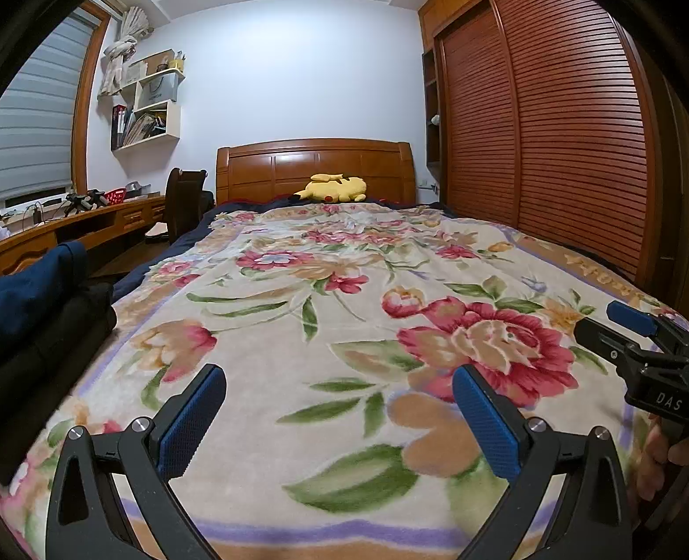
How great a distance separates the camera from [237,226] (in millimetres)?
1190

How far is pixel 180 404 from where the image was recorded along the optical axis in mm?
75

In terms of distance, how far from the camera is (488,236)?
0.781m

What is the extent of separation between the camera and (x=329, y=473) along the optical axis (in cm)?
16.2

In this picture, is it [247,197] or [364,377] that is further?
[247,197]

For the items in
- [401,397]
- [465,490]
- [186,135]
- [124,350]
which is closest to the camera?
[465,490]

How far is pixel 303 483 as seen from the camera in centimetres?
15.3

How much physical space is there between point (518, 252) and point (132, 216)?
1784 millimetres

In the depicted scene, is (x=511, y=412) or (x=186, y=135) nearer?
(x=511, y=412)

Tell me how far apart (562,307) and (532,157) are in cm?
77.2

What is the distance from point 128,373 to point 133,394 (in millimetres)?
44

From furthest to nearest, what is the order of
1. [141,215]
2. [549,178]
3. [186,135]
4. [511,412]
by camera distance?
[186,135], [141,215], [549,178], [511,412]

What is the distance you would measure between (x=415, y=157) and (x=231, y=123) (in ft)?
4.342

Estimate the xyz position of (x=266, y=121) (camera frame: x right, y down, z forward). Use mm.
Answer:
(-523, -1093, 1581)

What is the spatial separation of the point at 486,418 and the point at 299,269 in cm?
54.5

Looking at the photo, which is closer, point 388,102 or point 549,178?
point 549,178

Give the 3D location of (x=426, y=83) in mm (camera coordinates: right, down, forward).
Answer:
(623, -1490, 1597)

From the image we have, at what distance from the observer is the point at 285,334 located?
35.0 centimetres

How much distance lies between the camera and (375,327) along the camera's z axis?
14.52 inches

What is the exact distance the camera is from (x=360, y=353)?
311 mm

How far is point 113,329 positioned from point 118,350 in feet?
0.261

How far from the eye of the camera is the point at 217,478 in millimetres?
146

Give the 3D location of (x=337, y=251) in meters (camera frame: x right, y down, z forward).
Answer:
(-0.020, -0.079, 0.748)
